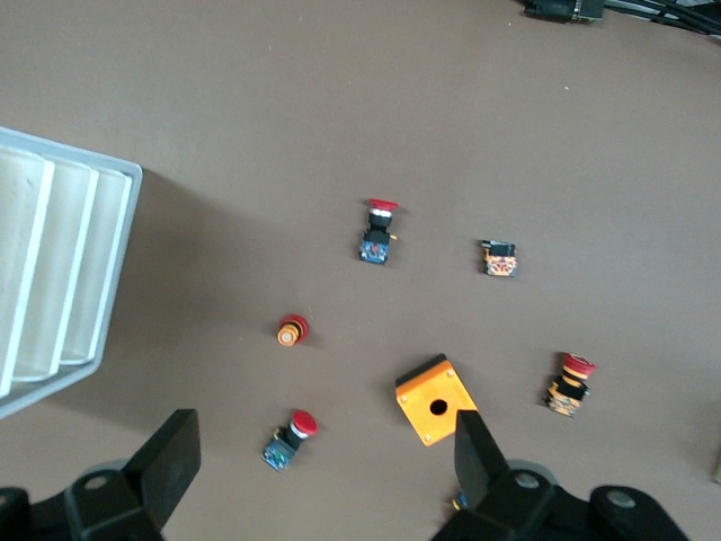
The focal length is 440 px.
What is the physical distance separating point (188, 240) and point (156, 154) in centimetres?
11.8

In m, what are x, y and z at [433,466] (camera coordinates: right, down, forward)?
(0.096, 0.263, 0.600)

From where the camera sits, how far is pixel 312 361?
0.588 meters

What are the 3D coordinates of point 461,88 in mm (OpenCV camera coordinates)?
(122, -234, 544)

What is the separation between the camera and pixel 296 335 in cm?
55.5

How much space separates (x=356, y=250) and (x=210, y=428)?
320 millimetres

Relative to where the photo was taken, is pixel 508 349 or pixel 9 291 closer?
pixel 9 291

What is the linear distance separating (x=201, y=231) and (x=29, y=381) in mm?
254

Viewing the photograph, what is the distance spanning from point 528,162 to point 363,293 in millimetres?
269

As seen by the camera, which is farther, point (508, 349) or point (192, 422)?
point (508, 349)

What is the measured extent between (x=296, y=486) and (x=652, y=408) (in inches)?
19.60

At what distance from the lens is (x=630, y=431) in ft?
1.926

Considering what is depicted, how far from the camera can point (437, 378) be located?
52.2 centimetres

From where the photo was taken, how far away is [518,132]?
54.8cm

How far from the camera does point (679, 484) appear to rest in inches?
23.37

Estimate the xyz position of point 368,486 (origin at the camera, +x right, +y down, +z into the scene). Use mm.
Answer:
(7, 294, 606)

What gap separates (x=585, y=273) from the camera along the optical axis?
1.854 feet

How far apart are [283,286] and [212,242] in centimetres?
11.0

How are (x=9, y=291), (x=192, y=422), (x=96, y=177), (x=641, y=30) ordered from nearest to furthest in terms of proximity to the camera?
(x=192, y=422) → (x=9, y=291) → (x=96, y=177) → (x=641, y=30)

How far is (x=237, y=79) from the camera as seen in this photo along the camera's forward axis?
550 mm

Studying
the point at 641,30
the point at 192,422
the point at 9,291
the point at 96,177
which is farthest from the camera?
the point at 641,30

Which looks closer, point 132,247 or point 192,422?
point 192,422

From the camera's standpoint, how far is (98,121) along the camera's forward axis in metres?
0.560
